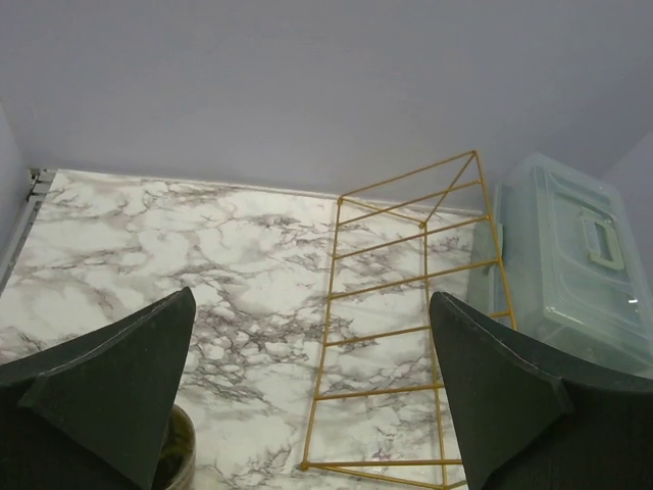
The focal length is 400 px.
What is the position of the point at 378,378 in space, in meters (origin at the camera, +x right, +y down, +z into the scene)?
(0.075, 0.199, 0.620)

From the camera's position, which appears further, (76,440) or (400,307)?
(400,307)

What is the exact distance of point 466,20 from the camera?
23.93 inches

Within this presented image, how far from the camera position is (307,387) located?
58.1cm

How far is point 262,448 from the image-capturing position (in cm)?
51.5

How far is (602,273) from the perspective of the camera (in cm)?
59.2

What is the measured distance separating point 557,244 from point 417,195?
348mm

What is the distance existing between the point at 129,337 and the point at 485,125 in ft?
2.64

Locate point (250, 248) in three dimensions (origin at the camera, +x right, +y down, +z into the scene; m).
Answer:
(-0.140, -0.003, 0.709)

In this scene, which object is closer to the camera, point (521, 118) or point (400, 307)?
point (400, 307)

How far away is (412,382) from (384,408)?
2.72 inches

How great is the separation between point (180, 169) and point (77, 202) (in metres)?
0.18

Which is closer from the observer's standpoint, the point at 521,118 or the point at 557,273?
the point at 557,273

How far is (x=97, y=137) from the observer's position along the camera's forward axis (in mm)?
680

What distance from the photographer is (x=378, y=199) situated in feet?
2.91

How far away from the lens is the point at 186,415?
1.131 feet

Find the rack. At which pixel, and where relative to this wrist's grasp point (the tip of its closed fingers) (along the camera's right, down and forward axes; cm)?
[413,278], offset (16.7, 3.5, 61.6)

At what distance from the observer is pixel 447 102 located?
0.72m
